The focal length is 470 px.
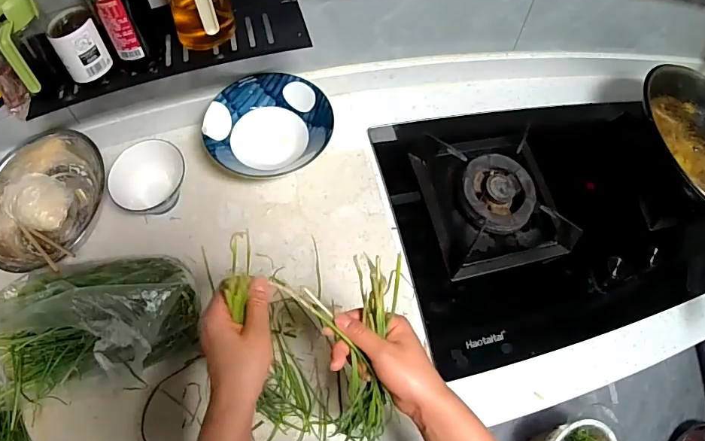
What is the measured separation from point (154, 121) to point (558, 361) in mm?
787

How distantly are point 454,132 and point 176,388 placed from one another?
24.66 inches

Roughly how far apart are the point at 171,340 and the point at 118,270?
12.5 cm

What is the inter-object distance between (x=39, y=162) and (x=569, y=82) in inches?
42.22

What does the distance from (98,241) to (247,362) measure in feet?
1.535

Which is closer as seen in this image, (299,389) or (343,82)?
(299,389)

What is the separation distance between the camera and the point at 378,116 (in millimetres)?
811

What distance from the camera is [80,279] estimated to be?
572mm

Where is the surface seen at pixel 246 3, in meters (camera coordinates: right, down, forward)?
(-0.138, -0.309, 0.591)

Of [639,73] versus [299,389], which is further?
[639,73]

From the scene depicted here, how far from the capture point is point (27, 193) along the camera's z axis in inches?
25.45

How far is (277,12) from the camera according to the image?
0.590 meters

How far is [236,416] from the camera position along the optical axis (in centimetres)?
35.7

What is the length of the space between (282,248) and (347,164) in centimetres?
18.3

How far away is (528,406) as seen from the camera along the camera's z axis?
0.628 m

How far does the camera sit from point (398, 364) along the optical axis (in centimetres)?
38.9

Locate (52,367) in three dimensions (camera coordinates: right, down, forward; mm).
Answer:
(-415, 202, 525)

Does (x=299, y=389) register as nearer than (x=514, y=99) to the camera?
Yes

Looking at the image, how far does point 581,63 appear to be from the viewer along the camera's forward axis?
849 mm

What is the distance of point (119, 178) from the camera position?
67.6cm

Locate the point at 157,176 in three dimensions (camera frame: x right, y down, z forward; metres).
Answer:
(-0.308, -0.075, 0.693)
